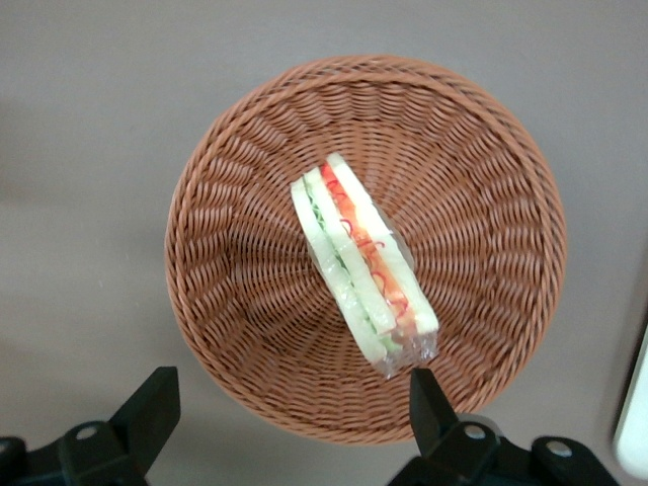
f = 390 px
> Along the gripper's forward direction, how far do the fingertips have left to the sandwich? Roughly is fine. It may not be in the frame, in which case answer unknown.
I'd say 8 centimetres.
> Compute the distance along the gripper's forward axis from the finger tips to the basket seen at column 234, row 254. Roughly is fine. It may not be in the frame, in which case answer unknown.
18 centimetres forward.
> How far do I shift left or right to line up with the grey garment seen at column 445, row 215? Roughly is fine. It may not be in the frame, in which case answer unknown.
unknown
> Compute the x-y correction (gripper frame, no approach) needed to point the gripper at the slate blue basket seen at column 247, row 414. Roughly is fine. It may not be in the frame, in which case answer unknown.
unknown
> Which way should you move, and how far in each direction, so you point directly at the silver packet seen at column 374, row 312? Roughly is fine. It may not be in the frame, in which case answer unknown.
unknown
